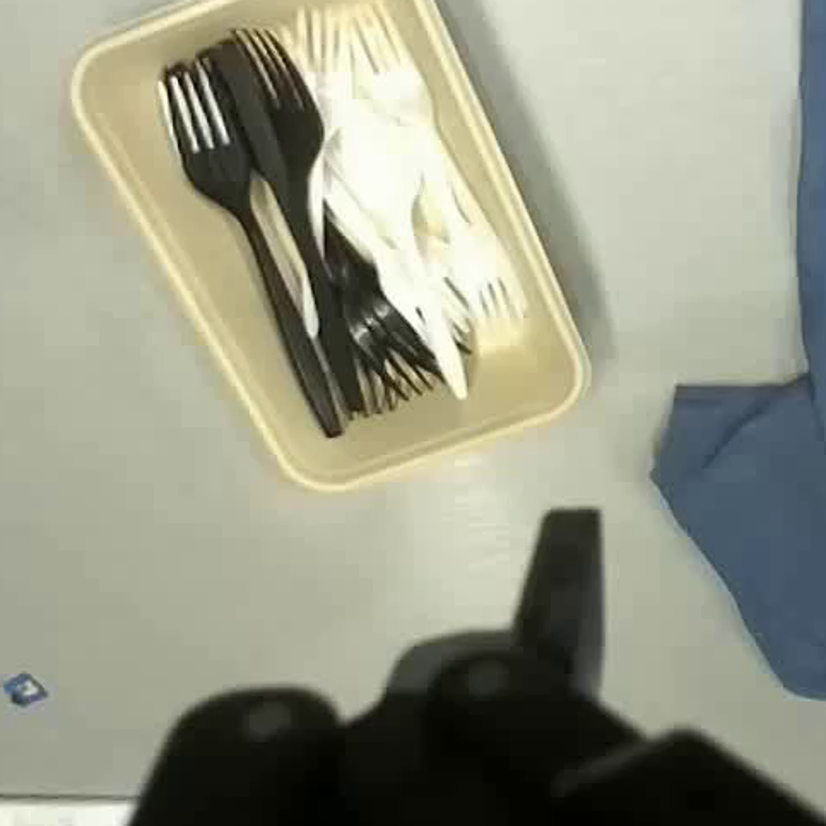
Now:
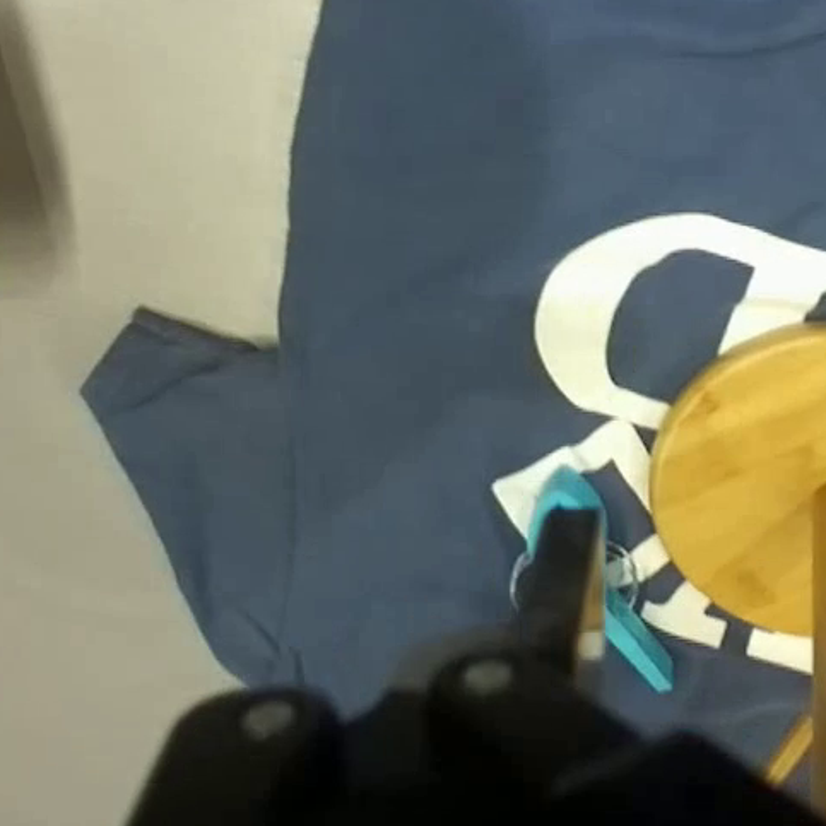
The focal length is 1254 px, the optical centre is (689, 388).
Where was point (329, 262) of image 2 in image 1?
out of view
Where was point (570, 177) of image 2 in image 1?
out of view
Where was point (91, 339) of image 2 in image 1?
[643, 428]
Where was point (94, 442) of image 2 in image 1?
[663, 519]
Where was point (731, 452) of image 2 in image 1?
out of view
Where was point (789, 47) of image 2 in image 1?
out of view
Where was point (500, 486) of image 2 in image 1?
out of view
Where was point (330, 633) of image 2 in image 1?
out of view
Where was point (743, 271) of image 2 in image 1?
out of view
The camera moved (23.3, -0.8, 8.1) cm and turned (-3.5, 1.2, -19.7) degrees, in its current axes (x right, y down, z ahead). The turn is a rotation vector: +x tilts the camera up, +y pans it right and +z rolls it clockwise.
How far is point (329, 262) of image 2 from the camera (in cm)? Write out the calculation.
In image 1: out of view, so can't triangulate
Depth by eye ≈ 53.6 cm
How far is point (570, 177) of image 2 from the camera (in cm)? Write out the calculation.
In image 1: out of view, so can't triangulate
Depth by eye ≈ 50.9 cm
